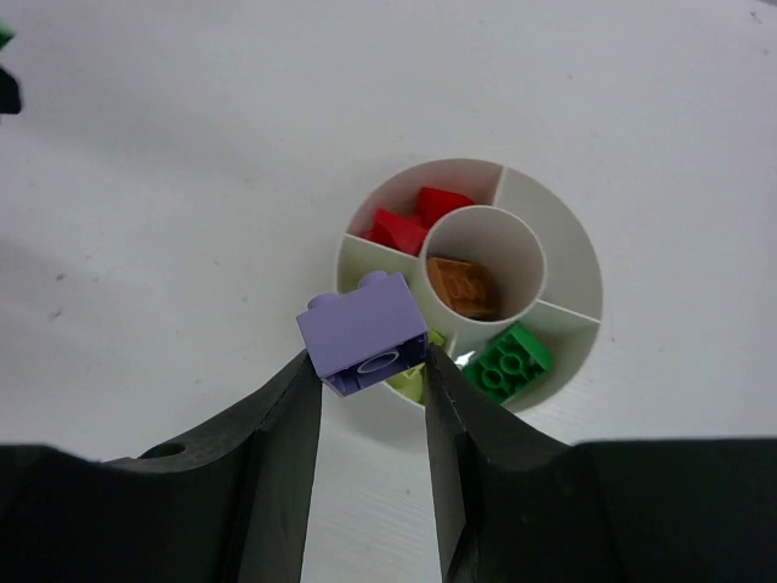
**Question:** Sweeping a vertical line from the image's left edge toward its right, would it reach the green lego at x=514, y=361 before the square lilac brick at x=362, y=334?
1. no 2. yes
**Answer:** 1

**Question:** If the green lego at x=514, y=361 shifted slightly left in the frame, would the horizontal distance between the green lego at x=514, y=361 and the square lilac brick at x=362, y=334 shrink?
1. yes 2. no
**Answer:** 1

